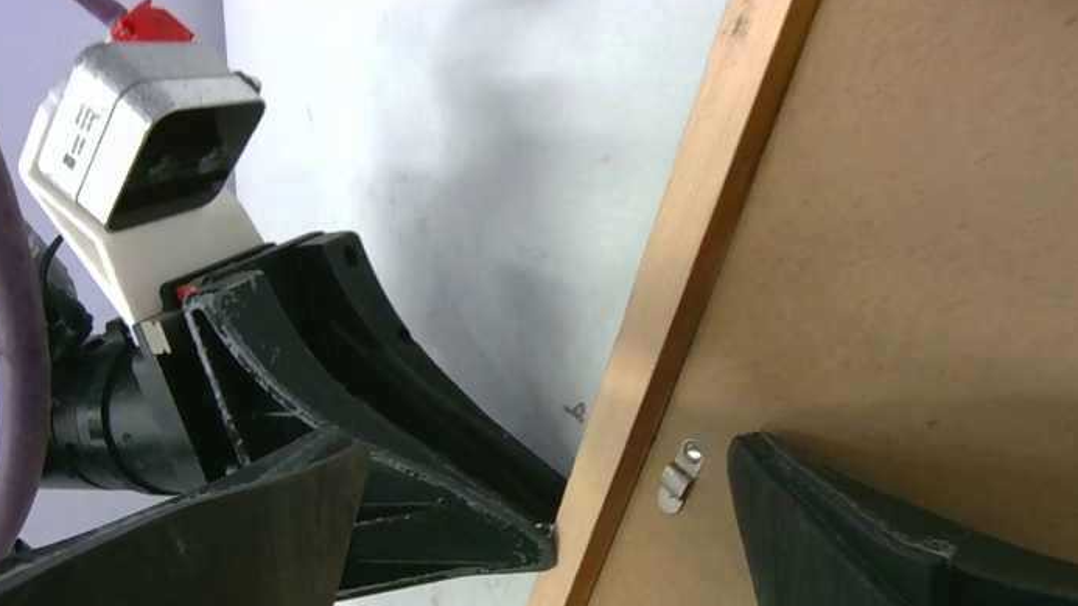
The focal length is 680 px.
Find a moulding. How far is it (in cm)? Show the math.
Pixel: (680, 264)
Edge pixels: (615, 342), (681, 366)
Size in the image = sqrt((681 - 615)^2 + (366 - 342)^2) = 70 px
Physical size: about 1.7 cm
Distance = focal length * physical size / size in the image = 680 * 1.7 / 70 = 16.5 cm
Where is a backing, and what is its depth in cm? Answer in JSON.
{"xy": [991, 264], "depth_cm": 11.2}
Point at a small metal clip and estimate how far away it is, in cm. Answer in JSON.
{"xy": [677, 473], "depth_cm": 17.1}
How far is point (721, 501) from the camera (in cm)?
16.4
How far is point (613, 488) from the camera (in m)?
0.184
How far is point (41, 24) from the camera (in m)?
0.479
